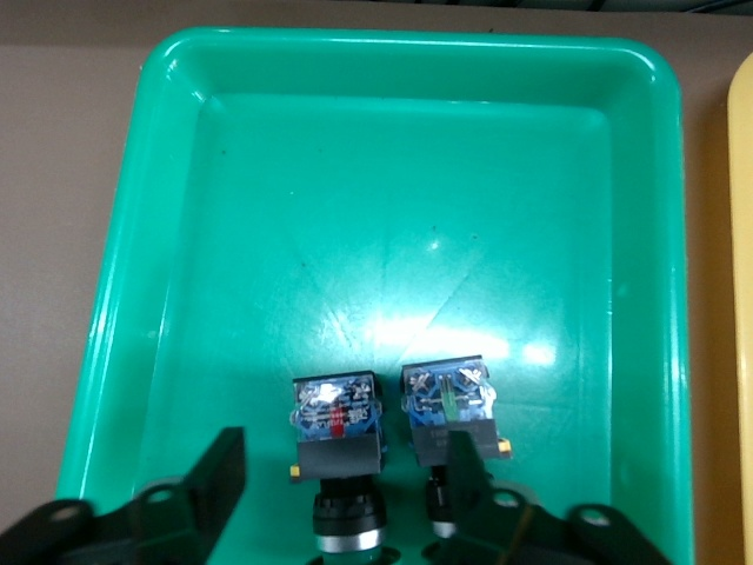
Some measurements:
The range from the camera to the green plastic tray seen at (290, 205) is 8.9 in.
